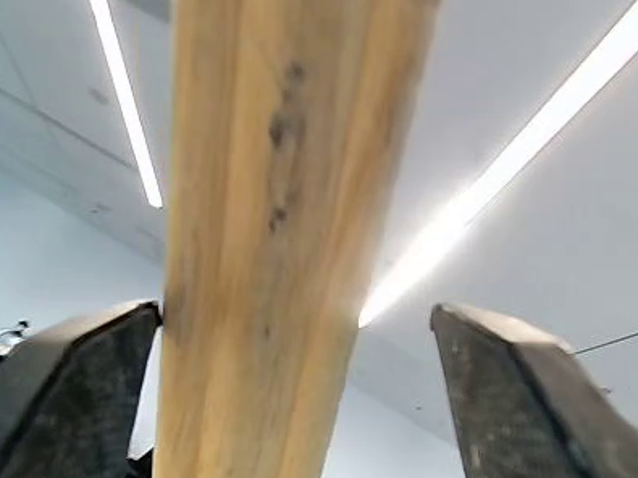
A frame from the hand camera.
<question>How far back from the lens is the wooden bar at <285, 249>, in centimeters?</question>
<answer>approx. 8.7 cm</answer>
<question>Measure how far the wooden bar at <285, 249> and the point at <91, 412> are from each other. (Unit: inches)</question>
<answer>approx. 1.6 in</answer>
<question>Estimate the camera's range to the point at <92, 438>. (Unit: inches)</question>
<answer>approx. 2.7 in</answer>
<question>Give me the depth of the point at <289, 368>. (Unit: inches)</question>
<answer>approx. 3.8 in</answer>
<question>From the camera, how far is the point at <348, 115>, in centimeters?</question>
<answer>approx. 8.1 cm</answer>
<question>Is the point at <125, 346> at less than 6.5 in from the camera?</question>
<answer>yes</answer>
